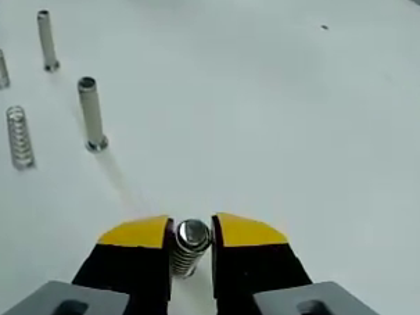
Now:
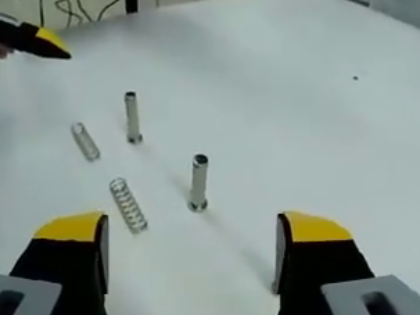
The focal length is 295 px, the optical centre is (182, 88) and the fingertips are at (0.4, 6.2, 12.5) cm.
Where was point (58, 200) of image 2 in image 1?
out of view
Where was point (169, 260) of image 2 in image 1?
[49, 205]
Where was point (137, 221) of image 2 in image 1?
[25, 156]
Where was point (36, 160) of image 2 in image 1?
out of view
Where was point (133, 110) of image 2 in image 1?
[47, 32]
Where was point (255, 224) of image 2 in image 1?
[162, 176]
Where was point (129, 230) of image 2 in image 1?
[14, 165]
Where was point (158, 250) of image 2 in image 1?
[42, 191]
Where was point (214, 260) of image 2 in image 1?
[100, 213]
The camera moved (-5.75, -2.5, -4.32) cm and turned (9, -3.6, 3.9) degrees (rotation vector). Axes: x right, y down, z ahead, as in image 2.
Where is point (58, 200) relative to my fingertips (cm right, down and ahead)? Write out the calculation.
Match in image 1: out of view, so can't triangulate
Depth by eye: about 23.6 cm
Right of the camera: about -11.2 cm
Down from the camera: about 10.1 cm
From the fingertips = (right, down, depth) - fingertips = (-11.2, 10.1, 23.6) - (0.4, 6.2, 12.5) = (-11.6, 3.9, 11.1) cm
If I closed now, would that point be between the fingertips? no
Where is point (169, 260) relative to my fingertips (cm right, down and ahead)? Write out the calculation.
Match in image 1: (49, 205)
Lens distortion: too large to triangulate
Depth by eye: about 19.3 cm
Right of the camera: about -0.9 cm
Down from the camera: about 12.8 cm
From the fingertips = (right, down, depth) - fingertips = (-0.9, 12.8, 19.3) - (0.4, 6.2, 12.5) = (-1.3, 6.6, 6.8) cm
If I closed now, would that point be between the fingertips? no
